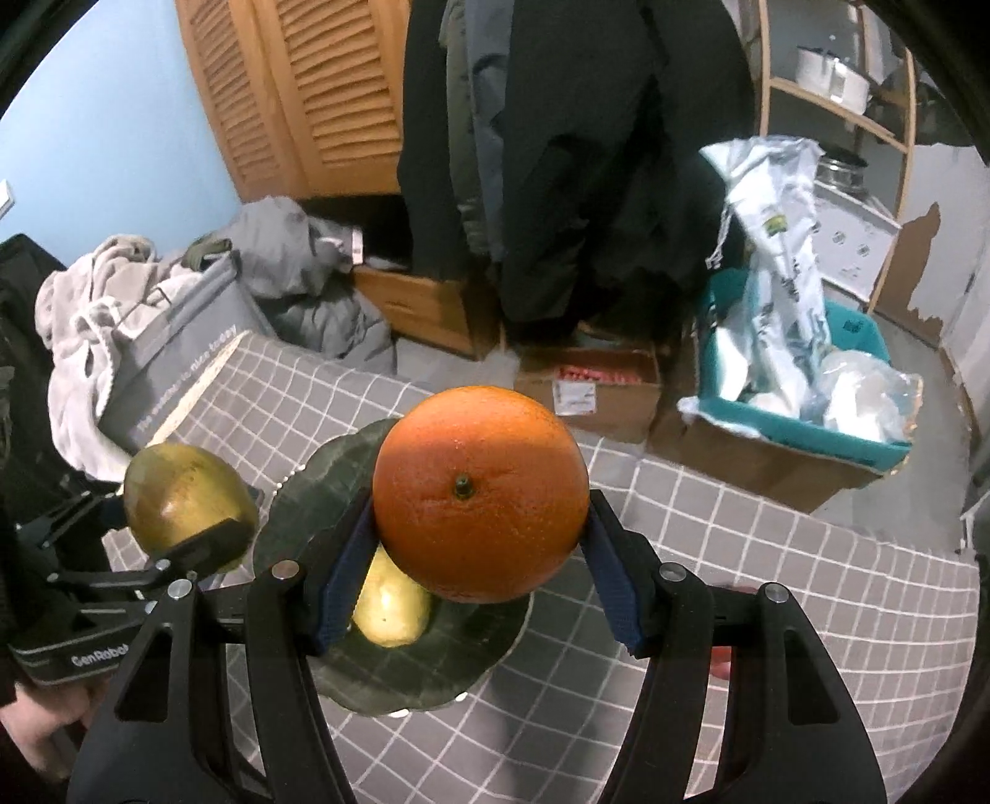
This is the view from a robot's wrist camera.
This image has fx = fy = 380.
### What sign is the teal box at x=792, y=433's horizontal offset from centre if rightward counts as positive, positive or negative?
positive

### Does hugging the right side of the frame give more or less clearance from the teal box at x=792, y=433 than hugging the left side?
less

